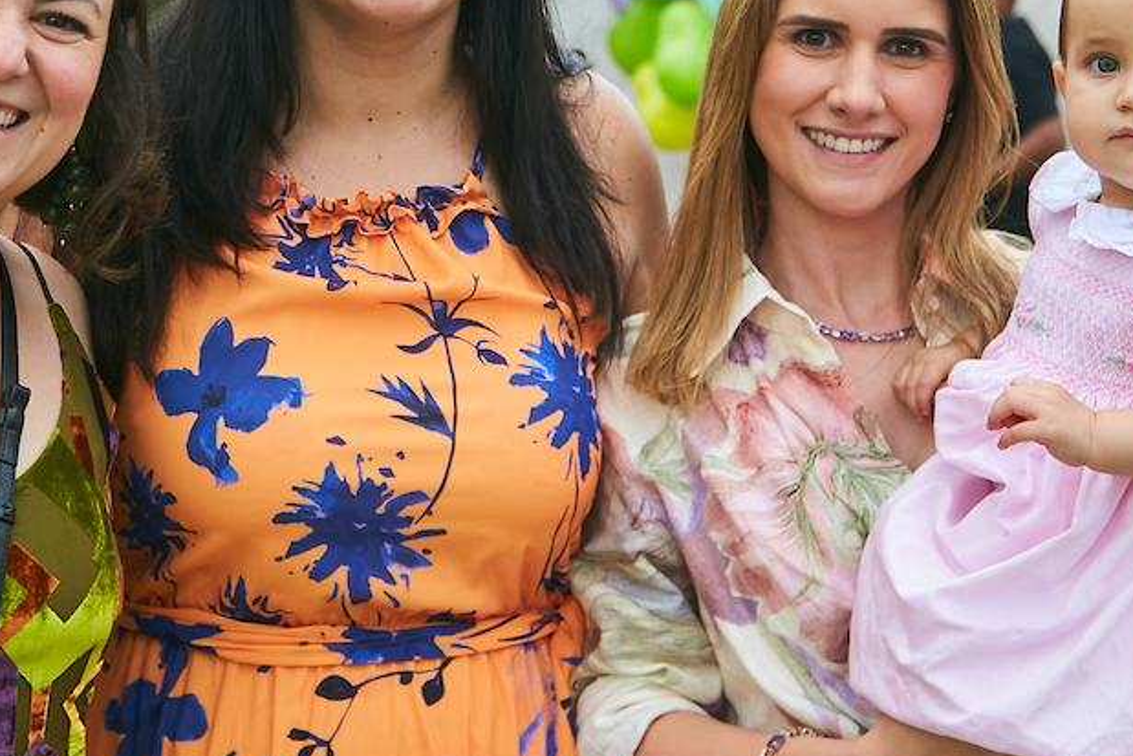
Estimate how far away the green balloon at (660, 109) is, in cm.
730.5
